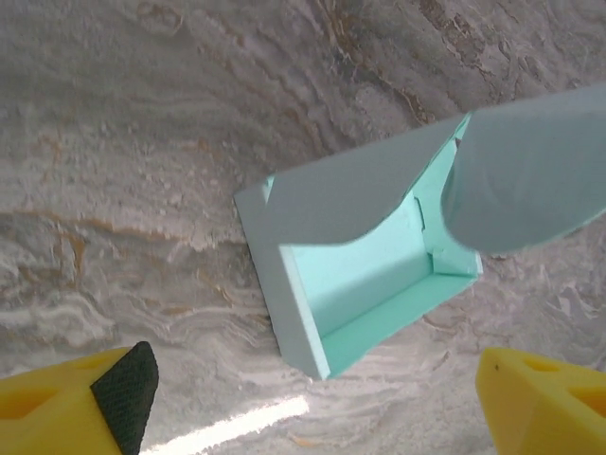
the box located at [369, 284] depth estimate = 25.8 centimetres
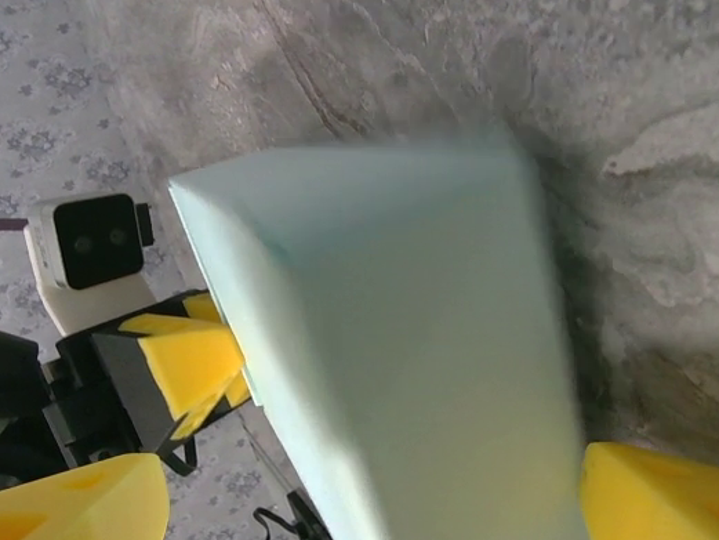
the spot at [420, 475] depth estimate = 8.5 centimetres
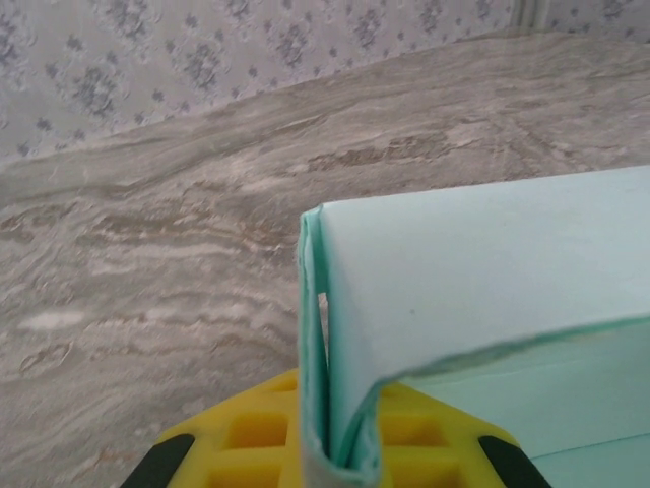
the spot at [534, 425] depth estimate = 12.1 centimetres
